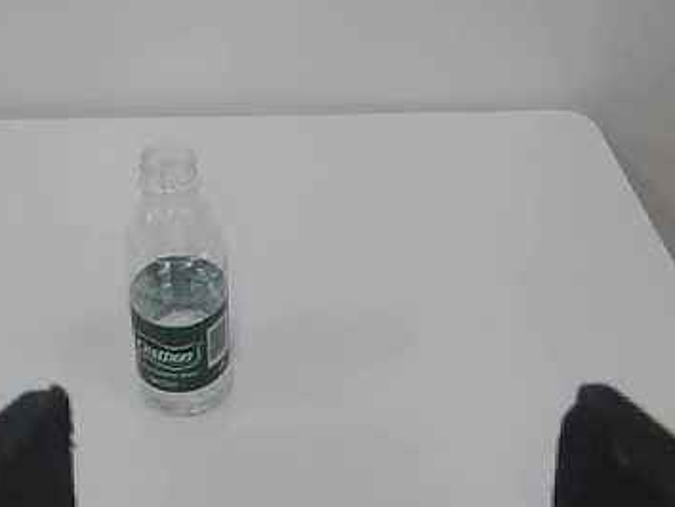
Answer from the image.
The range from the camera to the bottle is 499 mm.
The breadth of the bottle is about 52 mm.
